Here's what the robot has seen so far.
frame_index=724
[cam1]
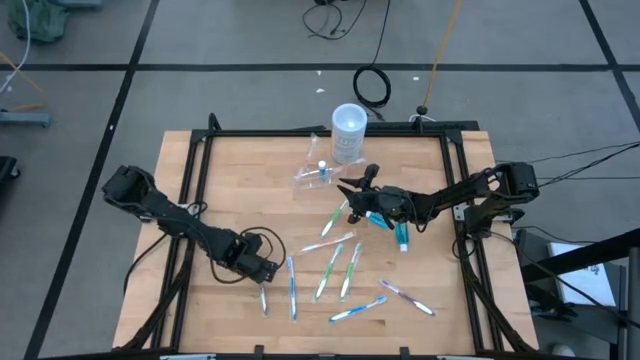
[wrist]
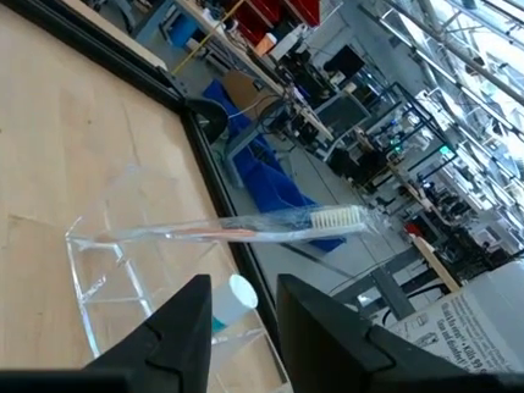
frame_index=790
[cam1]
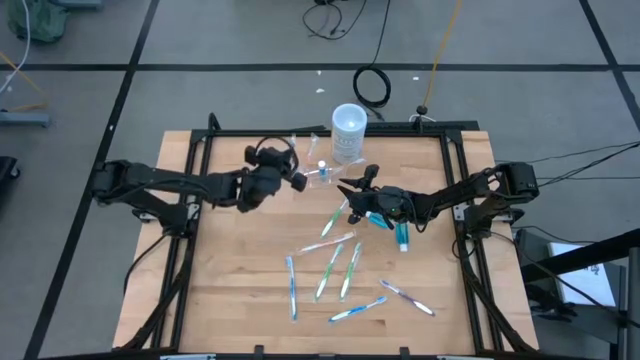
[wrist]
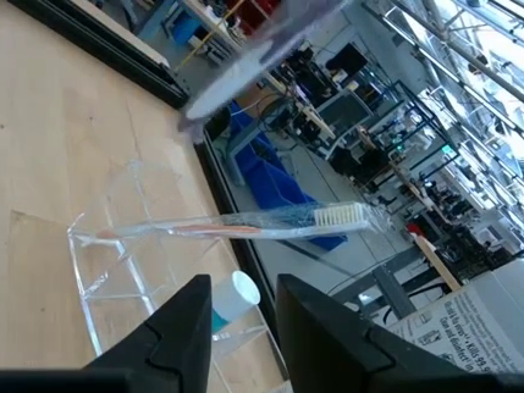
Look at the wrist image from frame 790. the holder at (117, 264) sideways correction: Left by 7.8 cm.
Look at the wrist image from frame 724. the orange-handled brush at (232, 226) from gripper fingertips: 15.8 cm.
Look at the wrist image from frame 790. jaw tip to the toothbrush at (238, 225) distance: 15.7 cm.
